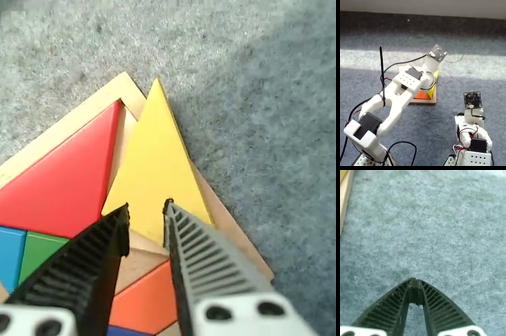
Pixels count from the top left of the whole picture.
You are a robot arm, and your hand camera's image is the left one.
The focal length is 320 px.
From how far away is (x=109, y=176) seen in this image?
15.3 cm

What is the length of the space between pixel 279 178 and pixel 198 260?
85 millimetres

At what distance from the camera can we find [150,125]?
0.149m

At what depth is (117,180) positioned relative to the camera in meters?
0.150

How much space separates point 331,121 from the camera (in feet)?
0.528

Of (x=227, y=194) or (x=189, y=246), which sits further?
(x=227, y=194)

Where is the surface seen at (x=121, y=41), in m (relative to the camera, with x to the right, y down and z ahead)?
(-0.024, -0.065, 0.162)

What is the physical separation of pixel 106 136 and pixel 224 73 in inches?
2.63

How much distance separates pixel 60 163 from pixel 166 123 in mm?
56

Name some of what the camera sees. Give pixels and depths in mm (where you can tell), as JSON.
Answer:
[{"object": "square wooden tray", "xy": [38, 150], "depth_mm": 153}, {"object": "large yellow triangle", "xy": [154, 164], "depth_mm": 147}, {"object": "green triangle", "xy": [43, 254]}, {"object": "large red triangle", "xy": [60, 182], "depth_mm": 152}]

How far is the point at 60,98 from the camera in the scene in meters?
0.162

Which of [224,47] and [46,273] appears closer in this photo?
[46,273]

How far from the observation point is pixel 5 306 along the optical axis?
7.4 centimetres

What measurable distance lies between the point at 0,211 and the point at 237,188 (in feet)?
0.391

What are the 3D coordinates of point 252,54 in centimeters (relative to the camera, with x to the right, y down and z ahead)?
(4.2, -5.6, 16.1)

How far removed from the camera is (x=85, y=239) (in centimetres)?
10.5

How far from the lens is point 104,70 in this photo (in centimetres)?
16.2
